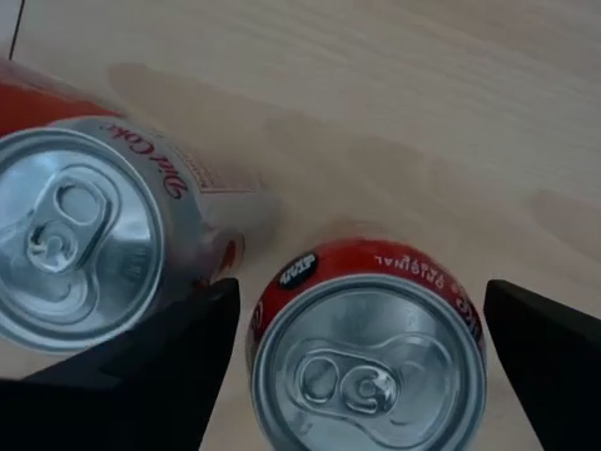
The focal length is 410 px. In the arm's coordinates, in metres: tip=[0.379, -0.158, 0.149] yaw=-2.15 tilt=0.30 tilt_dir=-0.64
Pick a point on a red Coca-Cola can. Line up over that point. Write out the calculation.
Red Coca-Cola can: at (366, 358)
Going straight down, the gripper lands at: (365, 300)
Error right in the image: about -0.002 m
Error up in the image: about -0.010 m
Image right, in the arm's axes = (cos(yaw), sin(yaw)) = (cos(-2.15), sin(-2.15)) = (-0.547, -0.837)
Image up, in the arm's axes = (-sin(yaw), cos(yaw)) = (0.837, -0.547)
Move = error right * image right + error up * image up = -0.002 * (-0.547, -0.837) + (-0.010) * (0.837, -0.547) = (-0.007, 0.007) m
Goal = tip + move = (0.379, -0.158) + (-0.007, 0.007) = (0.372, -0.151) m
Length of the move = sqrt((-0.007)^2 + 0.007^2) = 0.010 m
Lined up to begin with (within 0.02 m)? 0.010 < 0.02, so yes
